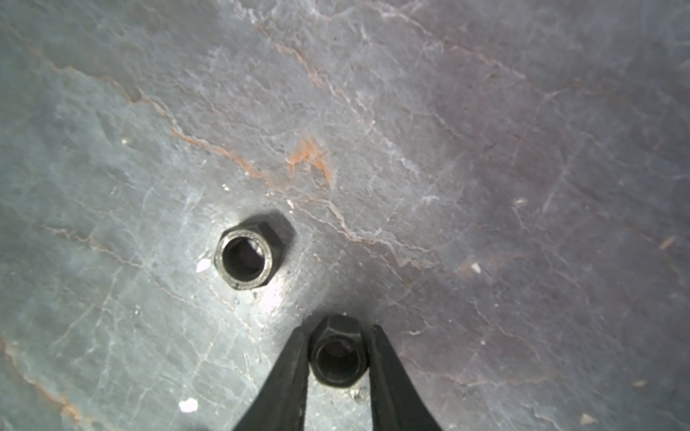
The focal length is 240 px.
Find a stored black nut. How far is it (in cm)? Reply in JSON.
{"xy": [250, 247], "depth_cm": 9.2}
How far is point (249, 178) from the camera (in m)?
0.09
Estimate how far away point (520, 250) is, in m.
0.09
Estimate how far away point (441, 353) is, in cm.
9.7
